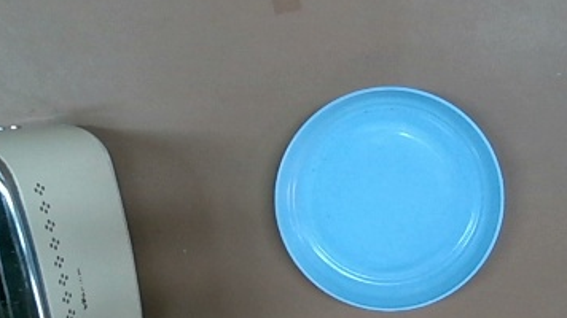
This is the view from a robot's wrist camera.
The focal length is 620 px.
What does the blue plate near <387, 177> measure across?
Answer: 20 cm
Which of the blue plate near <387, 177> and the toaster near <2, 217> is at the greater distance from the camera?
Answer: the blue plate
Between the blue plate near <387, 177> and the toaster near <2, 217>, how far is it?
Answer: 31 cm
